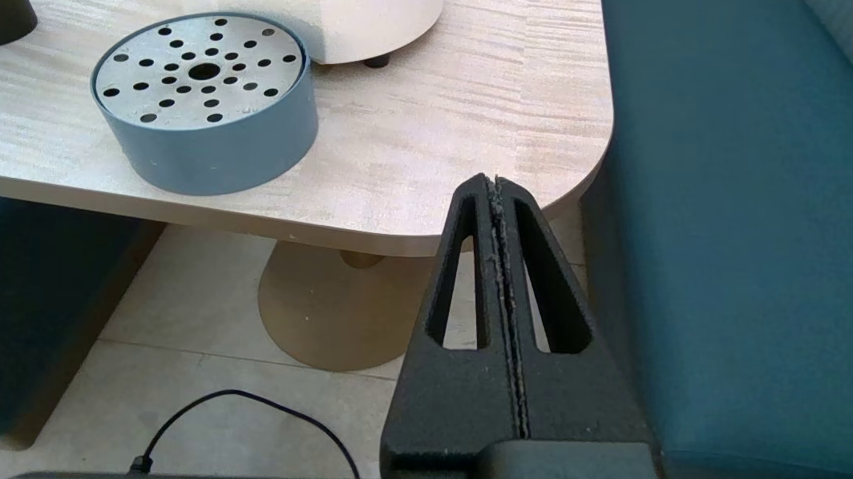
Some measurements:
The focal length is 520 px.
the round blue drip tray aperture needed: 109 mm
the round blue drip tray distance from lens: 278 mm
